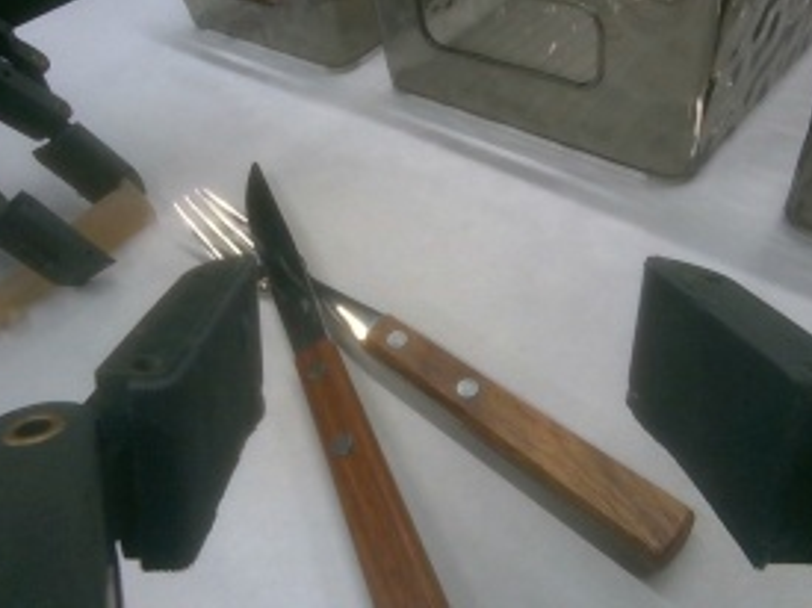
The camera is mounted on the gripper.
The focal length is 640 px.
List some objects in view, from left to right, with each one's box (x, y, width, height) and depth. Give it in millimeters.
fork with wooden handle: [174, 189, 520, 384], 145 mm
knife with wooden handle: [245, 168, 204, 440], 146 mm

